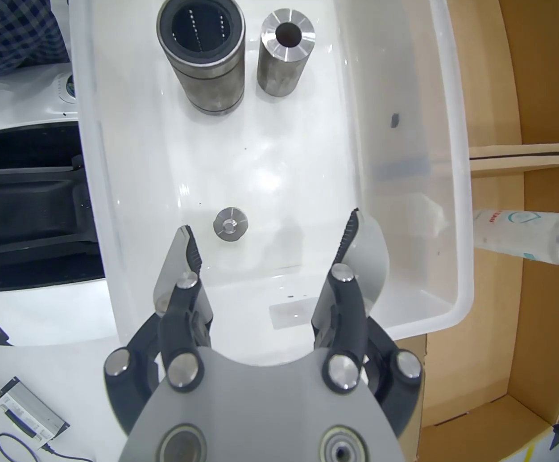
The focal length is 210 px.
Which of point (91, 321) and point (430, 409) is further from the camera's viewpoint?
point (91, 321)

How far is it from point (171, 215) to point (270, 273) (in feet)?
0.35

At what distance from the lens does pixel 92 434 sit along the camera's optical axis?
2.417 feet

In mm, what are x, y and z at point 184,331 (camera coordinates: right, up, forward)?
(-31, -33, 69)

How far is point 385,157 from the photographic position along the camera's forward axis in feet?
0.56

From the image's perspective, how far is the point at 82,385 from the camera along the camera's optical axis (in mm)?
707

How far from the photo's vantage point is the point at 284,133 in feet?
0.63

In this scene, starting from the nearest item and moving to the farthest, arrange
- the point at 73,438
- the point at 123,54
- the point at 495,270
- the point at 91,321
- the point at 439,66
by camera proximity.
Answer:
the point at 439,66 → the point at 123,54 → the point at 495,270 → the point at 91,321 → the point at 73,438

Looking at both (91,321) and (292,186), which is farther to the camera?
(91,321)

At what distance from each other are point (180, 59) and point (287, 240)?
156 millimetres

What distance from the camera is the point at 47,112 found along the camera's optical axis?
33.5 cm

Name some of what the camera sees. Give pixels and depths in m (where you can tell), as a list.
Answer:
- clear plastic tub [458, 175]
- cardboard box [494, 376]
- dark bearing cylinder [204, 64]: 0.113 m
- small steel disc [229, 223]
- white bottle [516, 237]

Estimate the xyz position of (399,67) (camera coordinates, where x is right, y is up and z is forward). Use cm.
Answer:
(8.1, 11.0, 13.5)

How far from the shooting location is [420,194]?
14.2 centimetres

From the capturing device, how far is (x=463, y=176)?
0.12m

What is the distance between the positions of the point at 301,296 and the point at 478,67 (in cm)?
31.4

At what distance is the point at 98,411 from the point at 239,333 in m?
1.04

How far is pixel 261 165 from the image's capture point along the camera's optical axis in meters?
0.19
